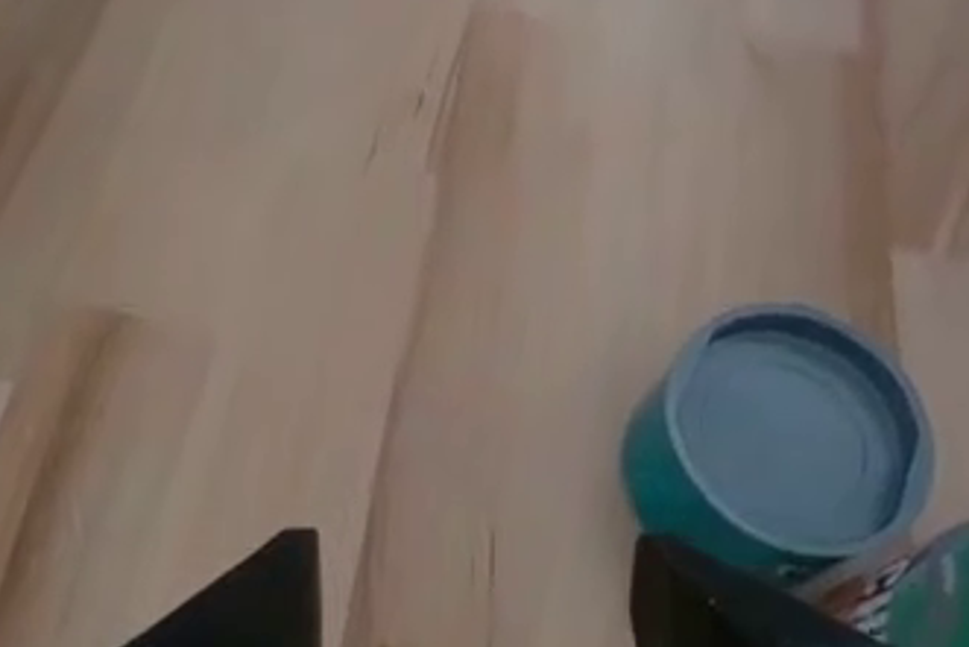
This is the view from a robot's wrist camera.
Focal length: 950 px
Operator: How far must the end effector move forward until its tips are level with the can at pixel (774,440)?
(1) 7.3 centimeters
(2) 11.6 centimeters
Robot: 2
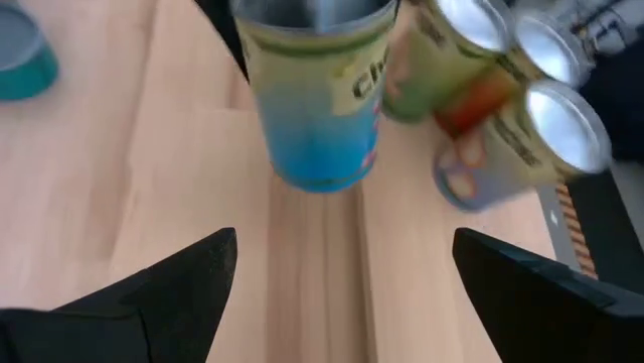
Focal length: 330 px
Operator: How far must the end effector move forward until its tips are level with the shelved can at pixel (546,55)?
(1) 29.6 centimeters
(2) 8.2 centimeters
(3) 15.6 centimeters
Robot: 3
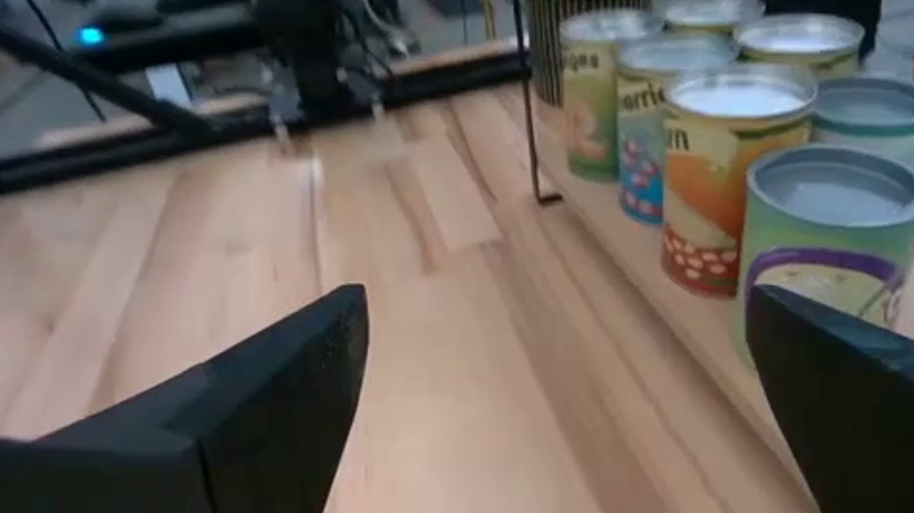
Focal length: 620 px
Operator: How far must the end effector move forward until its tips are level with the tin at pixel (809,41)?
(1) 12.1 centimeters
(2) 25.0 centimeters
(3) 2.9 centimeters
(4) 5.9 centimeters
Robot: 2
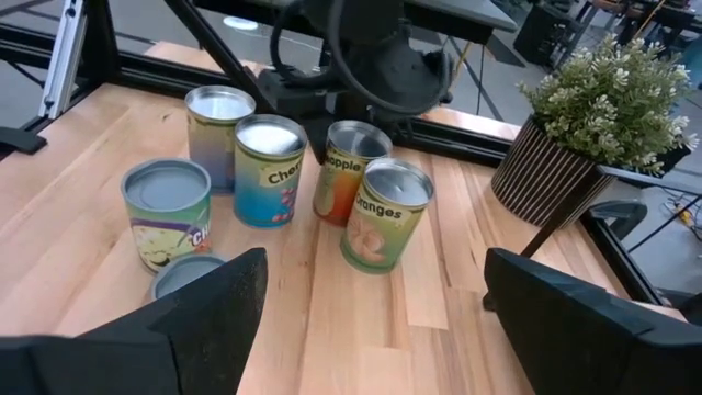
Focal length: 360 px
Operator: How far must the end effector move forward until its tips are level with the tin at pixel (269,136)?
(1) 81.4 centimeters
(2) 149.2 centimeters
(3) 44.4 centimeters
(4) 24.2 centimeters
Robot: 4
